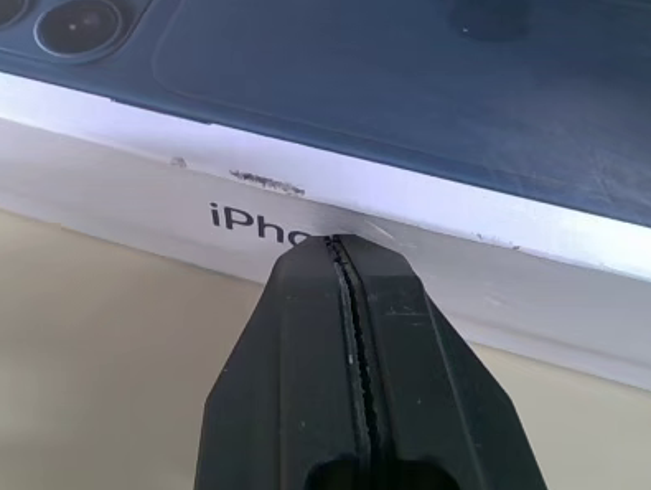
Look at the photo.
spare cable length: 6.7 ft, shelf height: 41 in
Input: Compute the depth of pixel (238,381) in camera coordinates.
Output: roughly 0.068 m
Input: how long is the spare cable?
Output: the spare cable is 6.7 ft long.
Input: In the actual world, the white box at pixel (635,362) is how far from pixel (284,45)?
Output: roughly 0.078 m
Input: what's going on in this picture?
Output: a dark gripper with its jaws closed is right by the side of a scuffed white box that has a dark blue phone pictured on top, all on a pale surface.
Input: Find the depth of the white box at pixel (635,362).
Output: roughly 0.114 m
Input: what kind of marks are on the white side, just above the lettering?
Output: dark scuff marks
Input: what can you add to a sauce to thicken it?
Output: a cornstarch slurry
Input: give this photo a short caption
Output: gripper up against a worn phone box
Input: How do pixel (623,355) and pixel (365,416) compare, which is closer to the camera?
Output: pixel (365,416)
